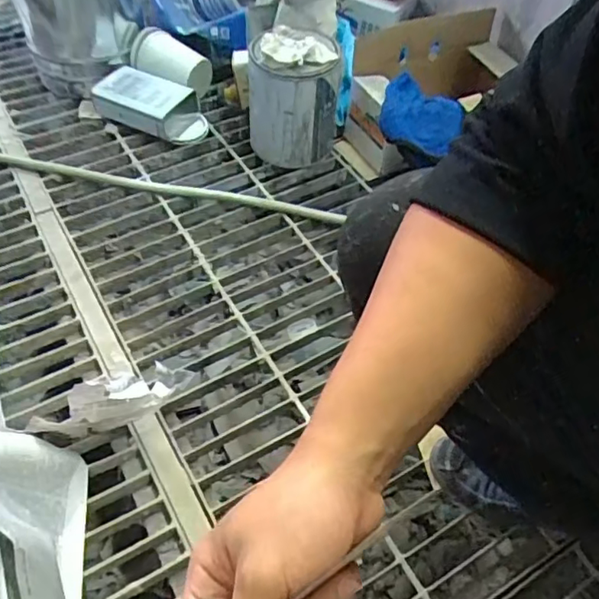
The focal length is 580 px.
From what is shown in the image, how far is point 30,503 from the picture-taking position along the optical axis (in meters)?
0.64

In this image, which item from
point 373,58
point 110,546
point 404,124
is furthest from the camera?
point 373,58

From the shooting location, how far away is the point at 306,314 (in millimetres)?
917

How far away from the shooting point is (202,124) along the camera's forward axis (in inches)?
44.58

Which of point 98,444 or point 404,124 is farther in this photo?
point 404,124

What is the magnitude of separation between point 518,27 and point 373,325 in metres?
0.91

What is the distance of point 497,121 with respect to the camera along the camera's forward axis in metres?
0.35

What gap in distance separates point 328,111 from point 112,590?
79.7 centimetres

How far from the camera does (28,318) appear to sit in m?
0.88

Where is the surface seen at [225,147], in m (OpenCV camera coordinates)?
(-0.143, -0.292, 1.108)

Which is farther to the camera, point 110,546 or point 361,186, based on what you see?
point 361,186

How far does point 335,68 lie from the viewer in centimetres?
97.4

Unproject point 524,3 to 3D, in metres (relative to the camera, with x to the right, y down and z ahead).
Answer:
(0.389, -0.512, 0.996)

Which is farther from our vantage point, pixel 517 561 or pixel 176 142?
pixel 176 142

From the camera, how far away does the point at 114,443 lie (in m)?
0.78

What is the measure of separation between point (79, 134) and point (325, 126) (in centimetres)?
47.1

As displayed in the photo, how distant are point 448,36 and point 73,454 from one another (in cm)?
92.9

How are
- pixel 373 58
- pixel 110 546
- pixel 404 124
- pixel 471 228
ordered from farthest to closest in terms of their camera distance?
pixel 373 58 → pixel 404 124 → pixel 110 546 → pixel 471 228

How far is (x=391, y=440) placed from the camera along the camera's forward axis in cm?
32.0

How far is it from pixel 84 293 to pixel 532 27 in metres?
0.88

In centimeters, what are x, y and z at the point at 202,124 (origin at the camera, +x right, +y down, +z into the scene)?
(-19.2, -34.3, 113.2)

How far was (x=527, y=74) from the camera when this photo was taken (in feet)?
1.10

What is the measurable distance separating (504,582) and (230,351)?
465 mm
